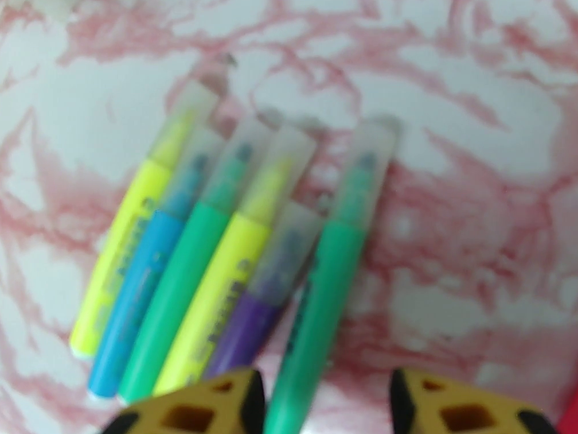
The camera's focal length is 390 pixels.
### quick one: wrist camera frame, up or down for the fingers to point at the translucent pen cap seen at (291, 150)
Up

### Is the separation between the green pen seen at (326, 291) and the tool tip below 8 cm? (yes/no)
Yes

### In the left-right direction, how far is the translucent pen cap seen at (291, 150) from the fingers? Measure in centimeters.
1.5 cm to the left

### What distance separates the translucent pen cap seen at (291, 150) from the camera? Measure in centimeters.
13.4 cm

